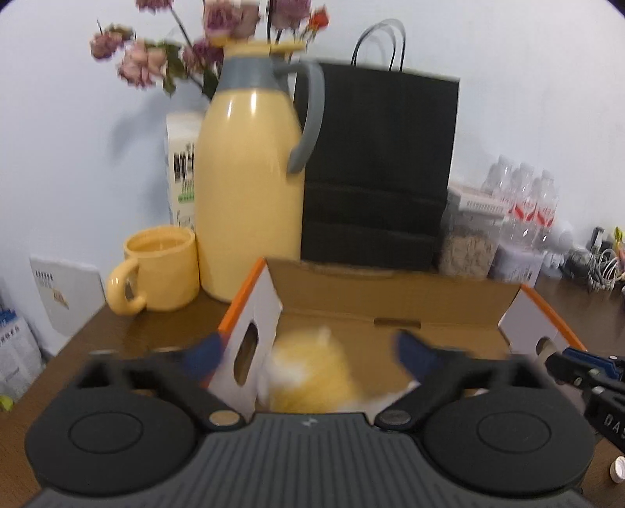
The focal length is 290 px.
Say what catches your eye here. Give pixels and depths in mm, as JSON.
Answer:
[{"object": "yellow mug", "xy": [160, 269], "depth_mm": 301}, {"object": "open cardboard box", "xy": [391, 289], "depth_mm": 315}, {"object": "yellow jug", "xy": [250, 187], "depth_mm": 298}]

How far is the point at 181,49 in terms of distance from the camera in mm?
348

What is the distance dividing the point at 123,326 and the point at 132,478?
1.026 feet

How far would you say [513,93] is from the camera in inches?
16.58

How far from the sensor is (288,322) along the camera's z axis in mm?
320

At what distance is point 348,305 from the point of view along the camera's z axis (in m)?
0.328

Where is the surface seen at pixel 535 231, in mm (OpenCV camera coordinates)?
(479, -63, 484)

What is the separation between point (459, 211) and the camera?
0.402 m

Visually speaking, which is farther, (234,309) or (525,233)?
(525,233)

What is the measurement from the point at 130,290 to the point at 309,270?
210 mm

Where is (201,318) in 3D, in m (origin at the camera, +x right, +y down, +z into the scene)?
(-0.127, 0.066, 0.319)

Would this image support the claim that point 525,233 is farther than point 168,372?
Yes

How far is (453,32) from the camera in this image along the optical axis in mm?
387

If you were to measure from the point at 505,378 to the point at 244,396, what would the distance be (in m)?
0.183

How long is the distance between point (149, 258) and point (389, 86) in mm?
402

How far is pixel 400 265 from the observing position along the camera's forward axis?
47.0 cm

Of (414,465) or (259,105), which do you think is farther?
(259,105)

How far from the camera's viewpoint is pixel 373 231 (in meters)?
0.455
